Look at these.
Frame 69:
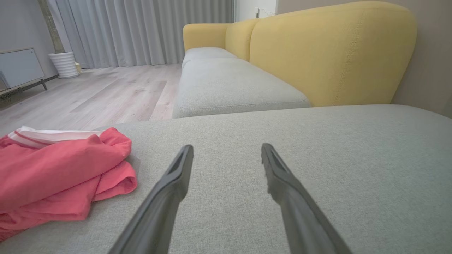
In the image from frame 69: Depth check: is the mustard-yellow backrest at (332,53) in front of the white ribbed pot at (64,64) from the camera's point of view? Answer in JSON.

{"answer": true}

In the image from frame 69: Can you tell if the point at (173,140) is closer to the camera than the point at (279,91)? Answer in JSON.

{"answer": true}

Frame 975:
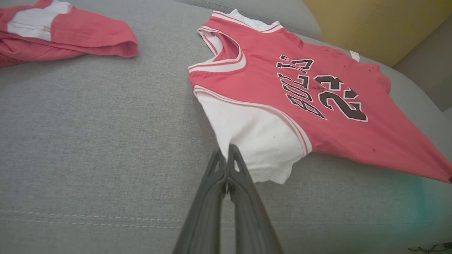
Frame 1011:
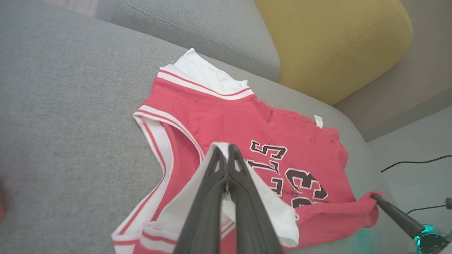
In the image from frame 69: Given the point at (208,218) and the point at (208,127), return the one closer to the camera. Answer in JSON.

{"answer": "point at (208,218)"}

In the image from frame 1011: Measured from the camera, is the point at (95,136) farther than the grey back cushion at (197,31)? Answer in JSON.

{"answer": false}

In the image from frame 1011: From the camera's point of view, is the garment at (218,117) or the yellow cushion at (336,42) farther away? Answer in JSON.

{"answer": "yellow cushion"}

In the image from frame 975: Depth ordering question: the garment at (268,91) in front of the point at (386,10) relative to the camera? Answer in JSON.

{"answer": true}

